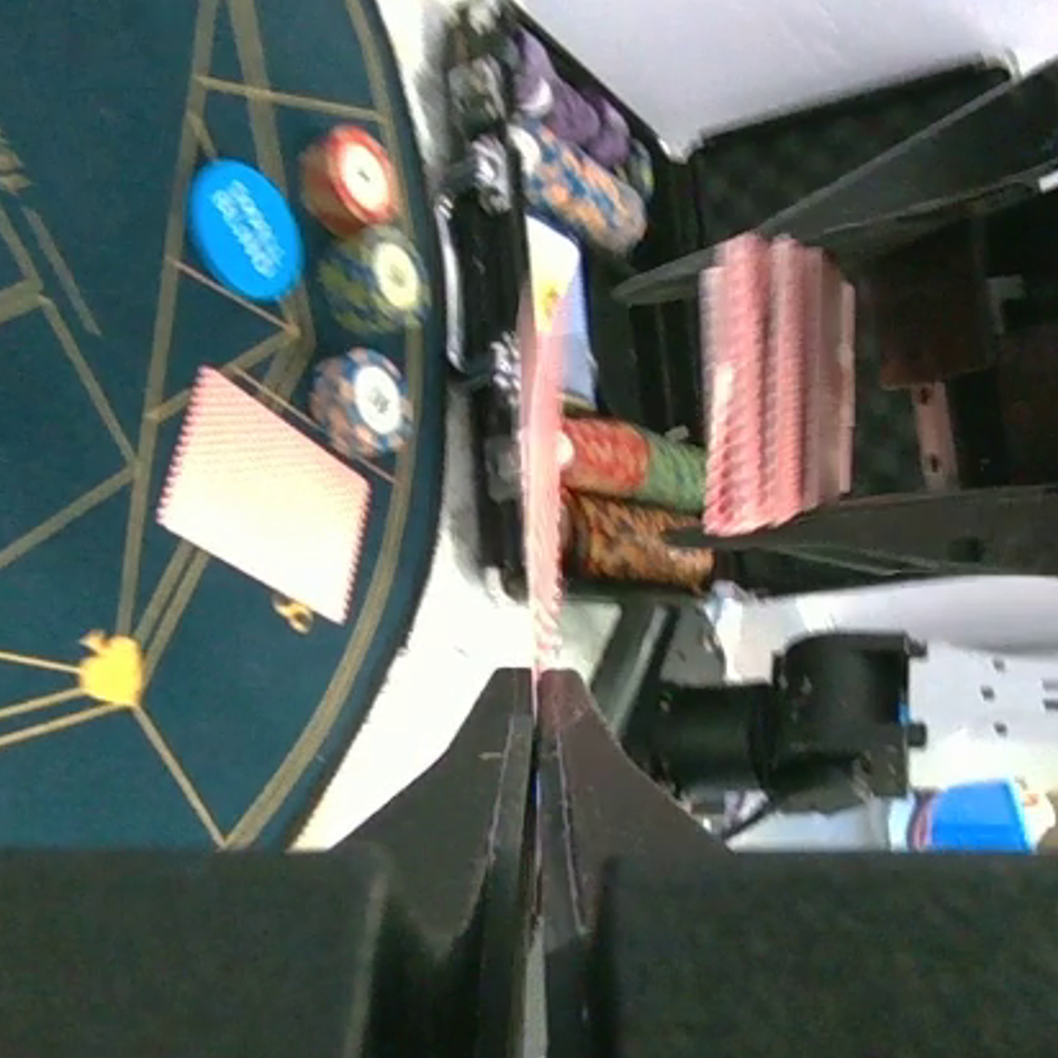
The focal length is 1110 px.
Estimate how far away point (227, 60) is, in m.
0.416
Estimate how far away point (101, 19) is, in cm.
36.7
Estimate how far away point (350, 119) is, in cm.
47.6
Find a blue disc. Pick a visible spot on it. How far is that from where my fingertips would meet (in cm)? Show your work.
Where the fingertips would meet: at (541, 677), depth ≈ 14.9 cm
Blue disc: at (245, 232), depth ≈ 40.3 cm
Forward = object depth − fingertip depth = 40.3 − 14.9 = 25.4 cm
Right of the fingertips ≈ -11.2 cm
Down from the fingertips ≈ -13.1 cm
Distance = √(forward² + right² + down²) = √(25.4² + (-11.2)² + (-13.1)²) = 30.7 cm
